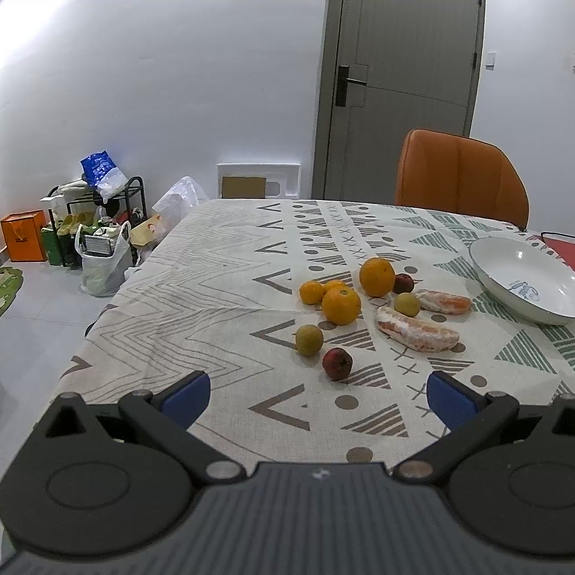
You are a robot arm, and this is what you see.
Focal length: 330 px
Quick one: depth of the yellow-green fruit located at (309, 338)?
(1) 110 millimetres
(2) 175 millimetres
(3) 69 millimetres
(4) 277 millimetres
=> 4
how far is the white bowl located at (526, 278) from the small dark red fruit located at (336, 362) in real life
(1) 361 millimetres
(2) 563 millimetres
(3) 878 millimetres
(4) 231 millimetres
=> 1
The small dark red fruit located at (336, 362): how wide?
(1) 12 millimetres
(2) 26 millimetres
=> 2
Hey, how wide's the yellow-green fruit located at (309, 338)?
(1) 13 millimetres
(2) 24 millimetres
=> 2
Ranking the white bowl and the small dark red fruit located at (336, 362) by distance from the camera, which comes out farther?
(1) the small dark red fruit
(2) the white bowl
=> 2
